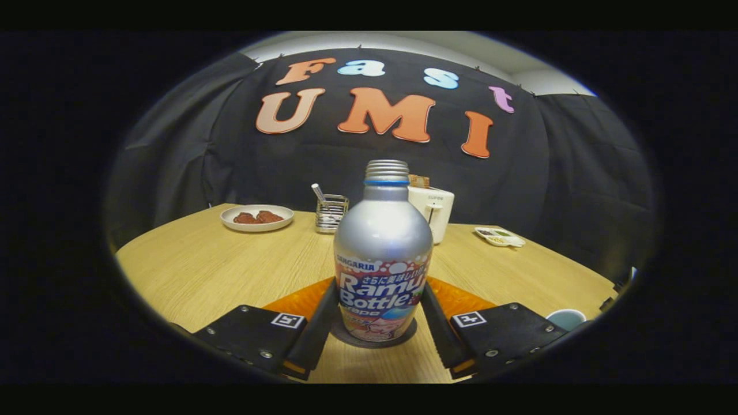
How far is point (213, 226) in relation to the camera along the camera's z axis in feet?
1.380

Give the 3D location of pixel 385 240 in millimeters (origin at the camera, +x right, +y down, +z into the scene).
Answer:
(6, 16, 103)

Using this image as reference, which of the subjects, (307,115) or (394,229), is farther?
(307,115)

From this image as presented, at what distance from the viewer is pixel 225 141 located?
26.24 inches

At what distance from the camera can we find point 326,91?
633mm

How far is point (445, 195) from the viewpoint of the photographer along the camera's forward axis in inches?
17.19

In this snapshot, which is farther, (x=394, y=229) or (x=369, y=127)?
(x=369, y=127)

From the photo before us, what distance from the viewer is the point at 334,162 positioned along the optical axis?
740 mm

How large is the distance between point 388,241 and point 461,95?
946 mm

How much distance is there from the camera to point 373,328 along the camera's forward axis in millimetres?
126

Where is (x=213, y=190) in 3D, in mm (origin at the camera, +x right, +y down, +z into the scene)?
(-851, -151, 729)

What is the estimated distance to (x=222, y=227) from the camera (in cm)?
43.1

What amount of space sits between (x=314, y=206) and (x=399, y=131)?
0.515m

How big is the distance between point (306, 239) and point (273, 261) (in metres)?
0.120

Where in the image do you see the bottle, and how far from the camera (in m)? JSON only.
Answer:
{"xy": [382, 254], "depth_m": 0.102}

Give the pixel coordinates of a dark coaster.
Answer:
(346,338)

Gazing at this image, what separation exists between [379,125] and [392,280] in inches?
29.46

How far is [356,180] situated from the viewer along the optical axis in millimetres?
764
